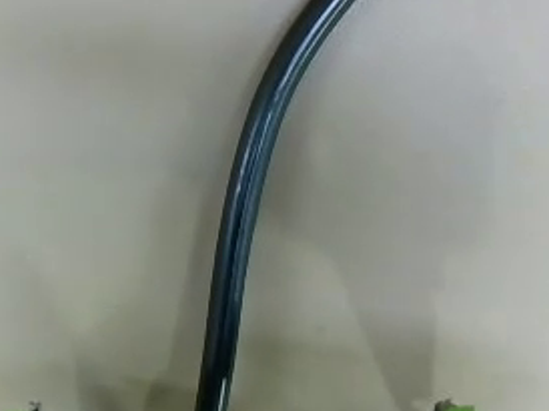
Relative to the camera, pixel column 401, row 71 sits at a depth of 13.6 cm.
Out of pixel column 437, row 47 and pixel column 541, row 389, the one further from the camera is pixel column 541, row 389.
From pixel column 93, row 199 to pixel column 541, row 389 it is 11.0 cm.
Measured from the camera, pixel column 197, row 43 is 13.3 cm away.
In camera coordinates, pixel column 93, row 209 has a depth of 14.2 cm.
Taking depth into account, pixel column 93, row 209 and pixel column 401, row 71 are 6.6 cm apart.
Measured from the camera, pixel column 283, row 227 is 14.4 cm away.
